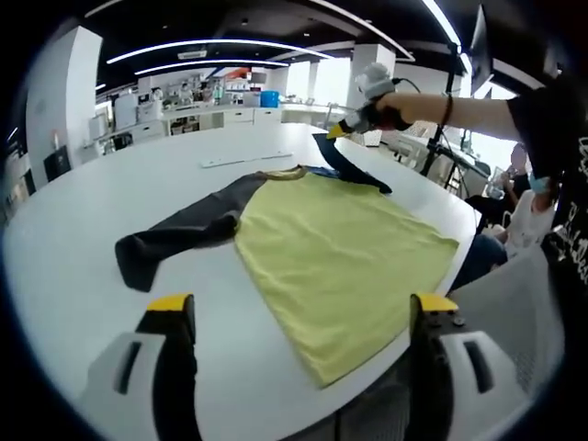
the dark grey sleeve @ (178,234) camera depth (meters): 0.25
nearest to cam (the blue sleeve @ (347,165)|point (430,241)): point (430,241)
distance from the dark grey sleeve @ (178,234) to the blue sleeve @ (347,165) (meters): 0.39
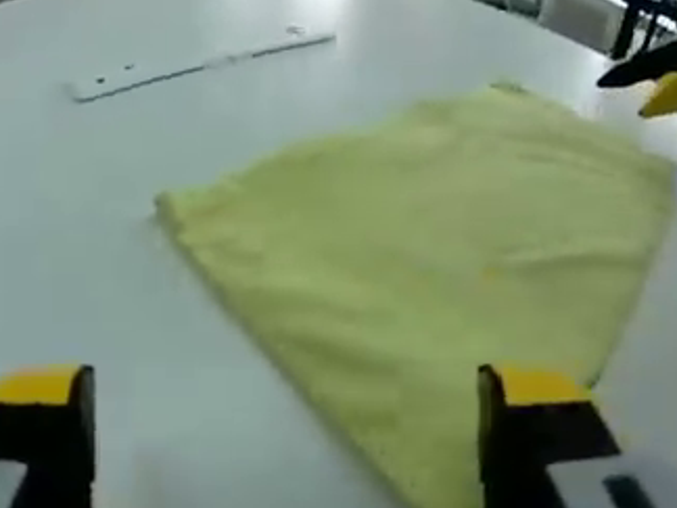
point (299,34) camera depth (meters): 0.46
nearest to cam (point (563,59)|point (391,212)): point (391,212)
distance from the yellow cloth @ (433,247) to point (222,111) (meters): 0.19
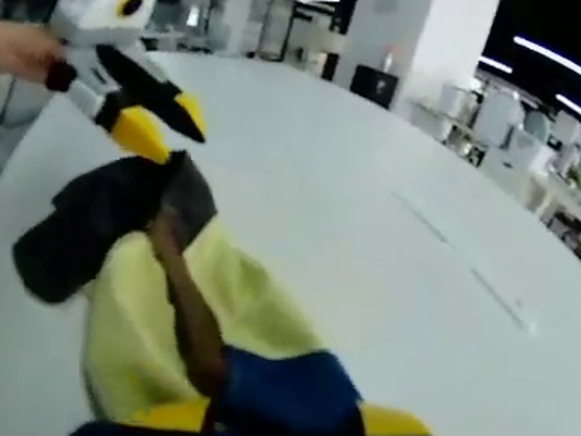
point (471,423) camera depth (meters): 0.18
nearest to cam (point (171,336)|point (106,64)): point (171,336)
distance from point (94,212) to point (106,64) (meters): 0.13
